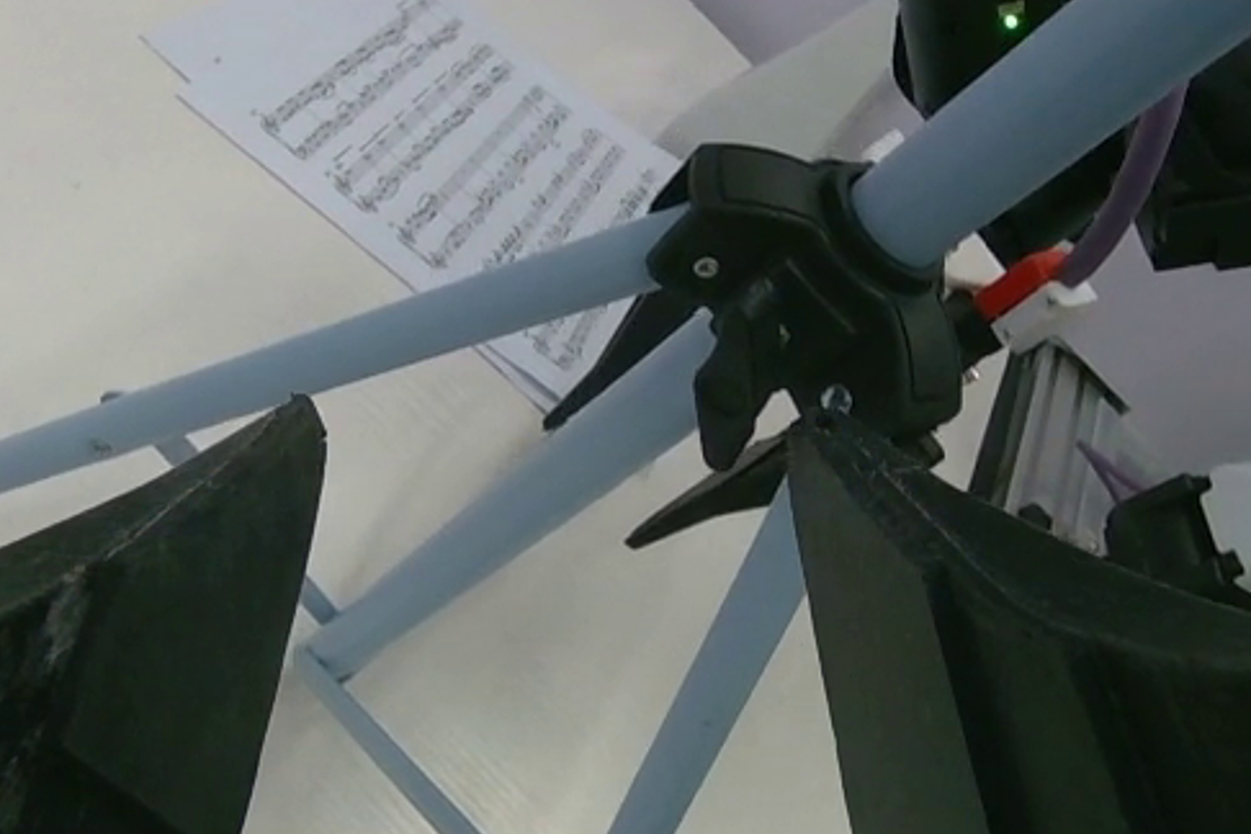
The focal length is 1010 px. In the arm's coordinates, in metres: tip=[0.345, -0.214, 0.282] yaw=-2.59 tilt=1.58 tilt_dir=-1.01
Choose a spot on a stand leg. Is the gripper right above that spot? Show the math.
Stand leg: at (642, 415)
Going straight down, the gripper lands at: (147, 819)
Error right in the picture ≈ 0.044 m
Error up in the picture ≈ 0.042 m
Picture right, in the arm's axes = (cos(yaw), sin(yaw)) = (cos(-2.59), sin(-2.59)) = (-0.852, -0.524)
Picture up, in the arm's axes = (-sin(yaw), cos(yaw)) = (0.524, -0.852)
Move = error right × picture right + error up × picture up = 0.044 × (-0.852, -0.524) + 0.042 × (0.524, -0.852) = (-0.015, -0.059) m
Target = tip + move = (0.345, -0.214) + (-0.015, -0.059) = (0.330, -0.273) m
Distance to move = √((-0.015)² + (-0.059)²) = 0.061 m
Lined up (within 0.02 m)? 0.061 ≥ 0.02, so no
